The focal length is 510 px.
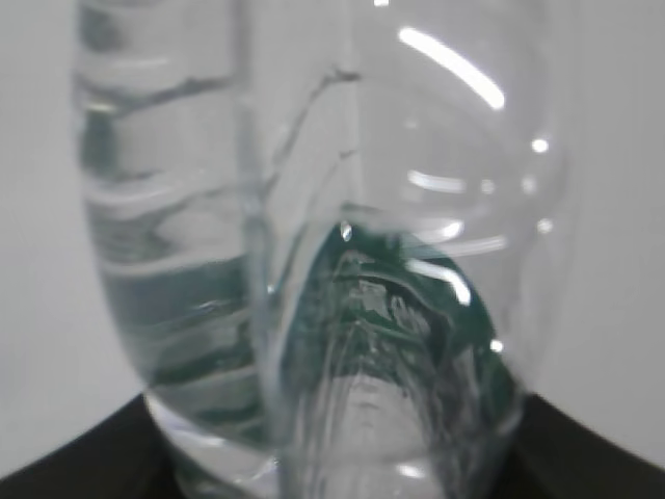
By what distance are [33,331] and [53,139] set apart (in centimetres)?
9.7

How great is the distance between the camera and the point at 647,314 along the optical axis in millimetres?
277

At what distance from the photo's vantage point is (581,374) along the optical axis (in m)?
0.275

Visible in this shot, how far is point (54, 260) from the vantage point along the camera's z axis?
26.8cm

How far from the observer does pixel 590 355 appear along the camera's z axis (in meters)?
0.276

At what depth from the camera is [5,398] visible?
0.237 metres

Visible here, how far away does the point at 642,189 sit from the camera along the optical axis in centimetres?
28.3

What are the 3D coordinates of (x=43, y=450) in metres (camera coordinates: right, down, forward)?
(-0.149, 0.112, 0.262)

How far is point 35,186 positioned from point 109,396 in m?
0.141

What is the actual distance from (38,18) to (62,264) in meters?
0.124

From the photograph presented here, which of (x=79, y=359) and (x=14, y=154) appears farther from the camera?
(x=79, y=359)

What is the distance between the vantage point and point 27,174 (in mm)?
248

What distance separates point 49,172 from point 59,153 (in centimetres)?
1.3

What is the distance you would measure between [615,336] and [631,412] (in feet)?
0.128

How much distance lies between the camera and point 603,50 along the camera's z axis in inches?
11.27

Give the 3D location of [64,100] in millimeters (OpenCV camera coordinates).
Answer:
(-142, -69, 271)

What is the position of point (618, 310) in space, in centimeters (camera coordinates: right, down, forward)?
(15.4, 4.3, 27.9)

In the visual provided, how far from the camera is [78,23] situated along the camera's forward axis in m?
0.280

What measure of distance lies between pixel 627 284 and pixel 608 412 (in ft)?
0.225
